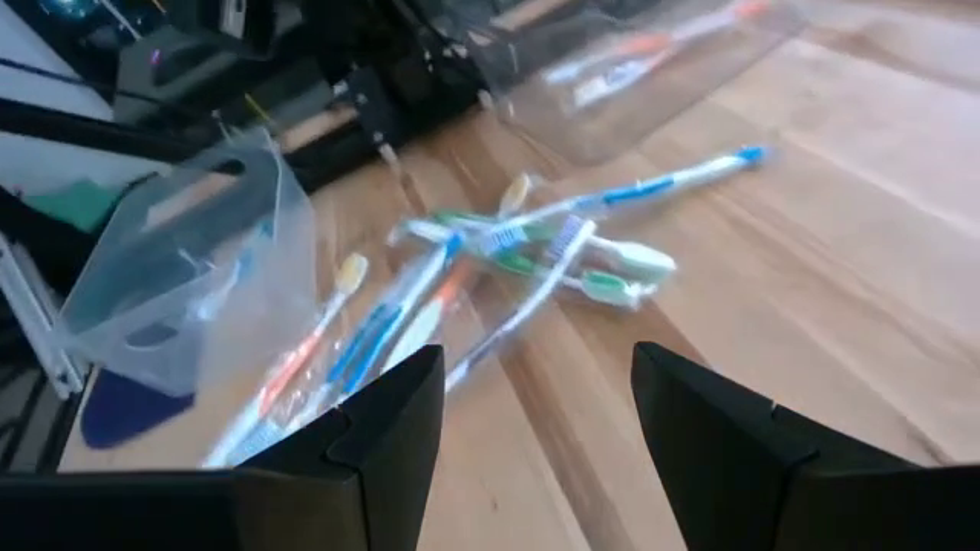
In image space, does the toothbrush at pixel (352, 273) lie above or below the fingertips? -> Above.
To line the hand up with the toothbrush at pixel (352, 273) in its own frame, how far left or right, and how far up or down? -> Left: 0.118m, then down: 0.070m.
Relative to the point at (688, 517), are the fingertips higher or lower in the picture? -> Higher.
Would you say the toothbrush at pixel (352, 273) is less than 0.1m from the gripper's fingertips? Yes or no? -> No.
